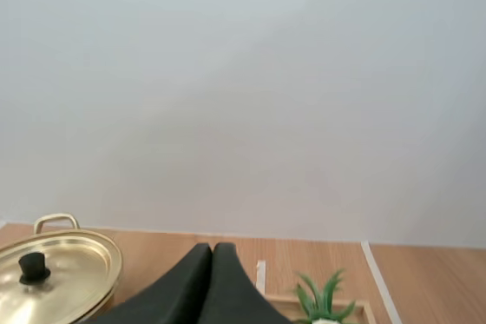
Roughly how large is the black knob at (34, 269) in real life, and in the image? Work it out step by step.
True size ~ 3.2 cm
Opposite edges: (33, 252), (35, 283)
Apparent size = sqrt((35 - 33)**2 + (283 - 252)**2) = 31 px
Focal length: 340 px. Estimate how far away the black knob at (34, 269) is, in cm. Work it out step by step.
Depth = focal length * true size / apparent size = 340 * 3.2 / 31 = 35.1 cm
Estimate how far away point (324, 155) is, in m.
0.487
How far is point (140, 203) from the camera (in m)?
0.543
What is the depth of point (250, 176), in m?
0.509
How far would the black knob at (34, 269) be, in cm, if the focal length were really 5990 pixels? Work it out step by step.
Depth = focal length * true size / apparent size = 5990 * 3.2 / 31 = 618.3 cm
